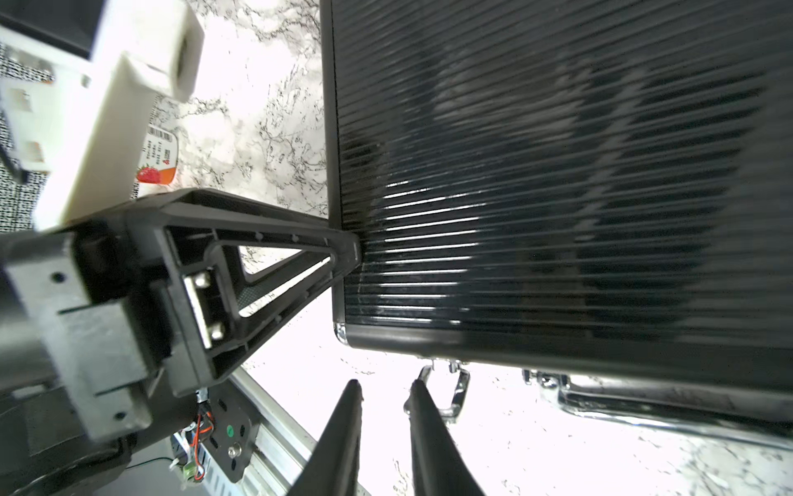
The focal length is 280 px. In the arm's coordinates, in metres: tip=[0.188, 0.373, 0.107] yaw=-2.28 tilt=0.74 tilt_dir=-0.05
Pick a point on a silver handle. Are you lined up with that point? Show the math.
Silver handle: at (665, 408)
Where the gripper would land if lowered straight down: (430, 369)
Offset right in the picture ≈ 0.093 m
Offset up in the picture ≈ -0.016 m
Picture right, in the arm's axes = (cos(yaw), sin(yaw)) = (cos(-2.28), sin(-2.28)) = (-0.651, -0.759)
Picture up, in the arm's axes = (-sin(yaw), cos(yaw)) = (0.759, -0.651)
Move = offset right × picture right + offset up × picture up = 0.093 × (-0.651, -0.759) + (-0.016) × (0.759, -0.651) = (-0.073, -0.060) m
Target = tip + move = (0.188, 0.373) + (-0.073, -0.060) = (0.115, 0.313) m
Distance to move = √((-0.073)² + (-0.060)²) = 0.094 m
Lined up (within 0.02 m)? 0.094 ≥ 0.02, so no
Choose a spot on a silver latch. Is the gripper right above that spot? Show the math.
Silver latch: at (450, 387)
Where the gripper would land if lowered straight down: (430, 369)
Offset right in the picture ≈ -0.008 m (measured in the arm's xy plane; from this camera angle, the point appears right of the landing spot)
Offset up in the picture ≈ -0.027 m
Picture right, in the arm's axes = (cos(yaw), sin(yaw)) = (cos(-2.28), sin(-2.28)) = (-0.651, -0.759)
Picture up, in the arm's axes = (-sin(yaw), cos(yaw)) = (0.759, -0.651)
Move = offset right × picture right + offset up × picture up = -0.008 × (-0.651, -0.759) + (-0.027) × (0.759, -0.651) = (-0.015, 0.024) m
Target = tip + move = (0.188, 0.373) + (-0.015, 0.024) = (0.173, 0.397) m
Distance to move = √((-0.015)² + 0.024²) = 0.028 m
Lined up (within 0.02 m)? 0.028 ≥ 0.02, so no
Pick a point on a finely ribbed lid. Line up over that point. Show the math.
Finely ribbed lid: at (558, 172)
Where the gripper would land if lowered straight down: (430, 369)
Offset right in the picture ≈ 0.053 m
Offset up in the picture ≈ 0.077 m
Picture right, in the arm's axes = (cos(yaw), sin(yaw)) = (cos(-2.28), sin(-2.28)) = (-0.651, -0.759)
Picture up, in the arm's axes = (-sin(yaw), cos(yaw)) = (0.759, -0.651)
Move = offset right × picture right + offset up × picture up = 0.053 × (-0.651, -0.759) + 0.077 × (0.759, -0.651) = (0.024, -0.090) m
Target = tip + move = (0.188, 0.373) + (0.024, -0.090) = (0.212, 0.283) m
Distance to move = √(0.024² + (-0.090)²) = 0.093 m
Lined up to begin with (within 0.02 m)? 0.093 ≥ 0.02, so no
